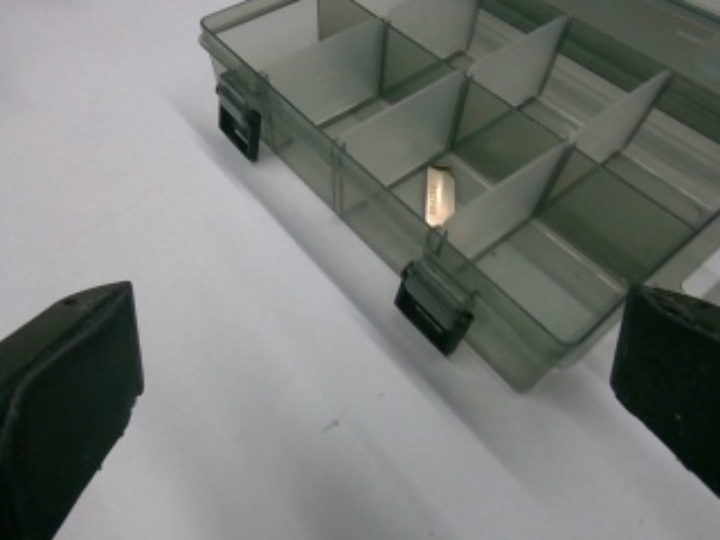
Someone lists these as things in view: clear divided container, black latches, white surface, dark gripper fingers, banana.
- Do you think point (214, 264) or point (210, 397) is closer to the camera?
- Point (210, 397)
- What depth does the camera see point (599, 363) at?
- About 172 mm
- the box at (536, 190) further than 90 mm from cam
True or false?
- True
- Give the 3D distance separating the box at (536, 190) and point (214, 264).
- About 124 mm
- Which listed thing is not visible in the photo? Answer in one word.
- Banana
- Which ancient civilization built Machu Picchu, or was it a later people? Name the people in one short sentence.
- Machu Picchu was built by the Inca in the 15th century.
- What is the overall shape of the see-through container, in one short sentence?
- It is a shallow rectangular shape with rounded corners.
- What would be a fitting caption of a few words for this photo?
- Divided plastic organizer between gripper fingers
